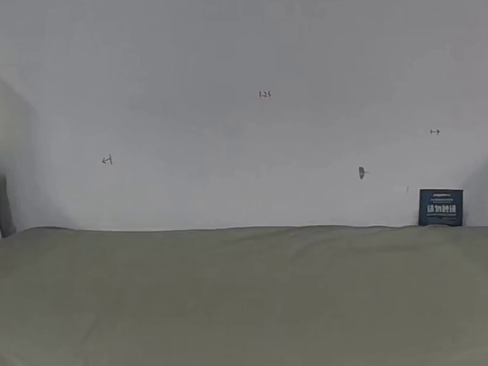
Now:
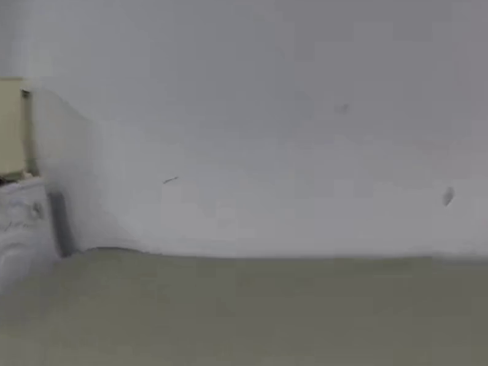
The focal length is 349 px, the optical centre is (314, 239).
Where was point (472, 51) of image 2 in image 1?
[386, 42]
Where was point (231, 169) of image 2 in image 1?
[162, 148]
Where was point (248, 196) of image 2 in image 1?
[177, 174]
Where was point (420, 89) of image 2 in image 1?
[336, 76]
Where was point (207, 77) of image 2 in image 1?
[144, 64]
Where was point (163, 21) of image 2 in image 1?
[107, 11]
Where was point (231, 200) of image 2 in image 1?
[162, 178]
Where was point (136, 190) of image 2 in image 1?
[73, 171]
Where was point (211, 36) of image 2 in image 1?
[149, 26]
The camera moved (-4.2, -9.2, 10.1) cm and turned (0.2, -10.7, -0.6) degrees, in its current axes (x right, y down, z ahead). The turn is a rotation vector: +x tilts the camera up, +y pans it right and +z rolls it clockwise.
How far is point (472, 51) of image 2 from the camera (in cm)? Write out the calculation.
Same point in image 1: (386, 42)
Lens distortion: too large to triangulate
Estimated depth ≈ 92.4 cm
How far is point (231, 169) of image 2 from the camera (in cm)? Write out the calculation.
Same point in image 1: (162, 148)
Lens distortion: too large to triangulate
Estimated depth ≈ 116.3 cm
